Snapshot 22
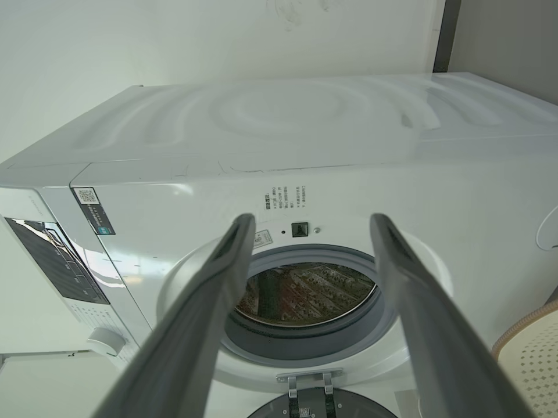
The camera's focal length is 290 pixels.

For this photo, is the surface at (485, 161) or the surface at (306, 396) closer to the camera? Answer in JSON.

{"result": "surface at (485, 161)"}

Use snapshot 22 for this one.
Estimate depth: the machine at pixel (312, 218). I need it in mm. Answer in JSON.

{"result_mm": 368}

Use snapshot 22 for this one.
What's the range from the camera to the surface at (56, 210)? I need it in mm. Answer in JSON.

{"result_mm": 342}

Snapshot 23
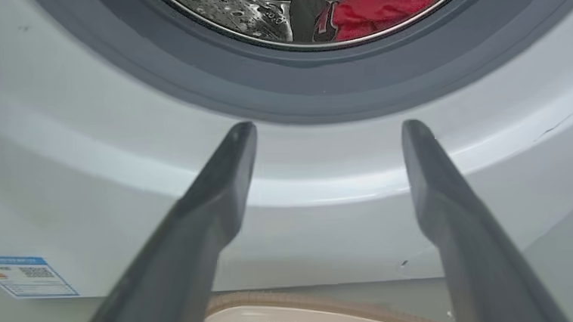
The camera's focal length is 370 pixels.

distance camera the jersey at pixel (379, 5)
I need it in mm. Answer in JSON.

{"result_mm": 328}

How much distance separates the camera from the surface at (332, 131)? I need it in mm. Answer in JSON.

{"result_mm": 286}

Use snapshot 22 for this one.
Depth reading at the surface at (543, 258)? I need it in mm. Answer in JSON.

{"result_mm": 402}

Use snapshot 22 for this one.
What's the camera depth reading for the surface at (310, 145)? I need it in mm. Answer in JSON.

{"result_mm": 358}

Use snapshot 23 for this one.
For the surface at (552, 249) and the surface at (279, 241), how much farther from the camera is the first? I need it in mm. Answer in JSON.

{"result_mm": 177}

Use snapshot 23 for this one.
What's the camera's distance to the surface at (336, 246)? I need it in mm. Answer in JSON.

{"result_mm": 397}

